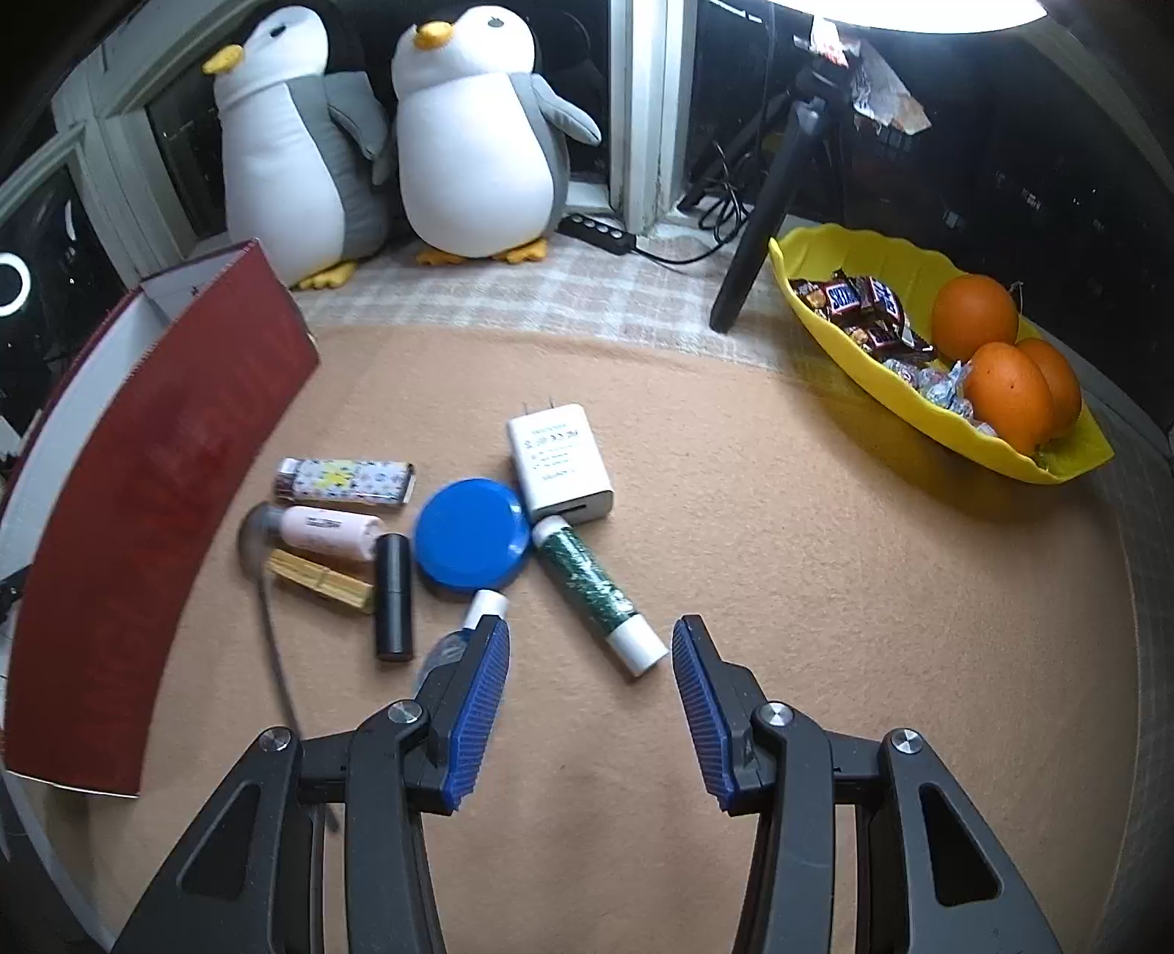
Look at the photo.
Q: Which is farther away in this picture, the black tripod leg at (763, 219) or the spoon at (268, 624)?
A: black tripod leg
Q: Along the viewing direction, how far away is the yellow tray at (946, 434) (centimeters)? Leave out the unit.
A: 17.2
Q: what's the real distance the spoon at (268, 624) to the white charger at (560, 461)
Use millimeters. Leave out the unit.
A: 157
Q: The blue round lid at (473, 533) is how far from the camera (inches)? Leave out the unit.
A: 6.9
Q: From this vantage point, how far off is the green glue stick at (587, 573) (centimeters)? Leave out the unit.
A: 16.6
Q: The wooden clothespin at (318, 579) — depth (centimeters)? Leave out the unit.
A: 16.7
